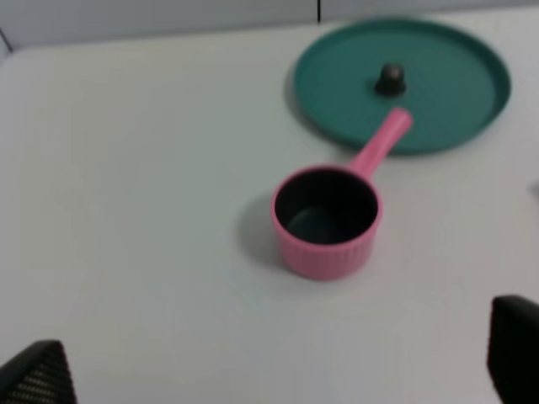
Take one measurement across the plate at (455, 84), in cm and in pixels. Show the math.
Actual span ~ 23.6 cm
Opposite edges: (292, 86), (509, 86)
Span in the image = 509 - 292 = 217 px
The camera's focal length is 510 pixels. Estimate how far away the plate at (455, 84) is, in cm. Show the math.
Distance = focal length * actual span / span in the image = 510 * 23.6 / 217 = 55.5 cm
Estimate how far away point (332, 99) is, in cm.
58.3
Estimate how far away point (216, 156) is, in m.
0.54
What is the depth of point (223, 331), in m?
0.40
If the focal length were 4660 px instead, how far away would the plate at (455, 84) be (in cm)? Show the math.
Distance = focal length * actual span / span in the image = 4660 * 23.6 / 217 = 506.8 cm
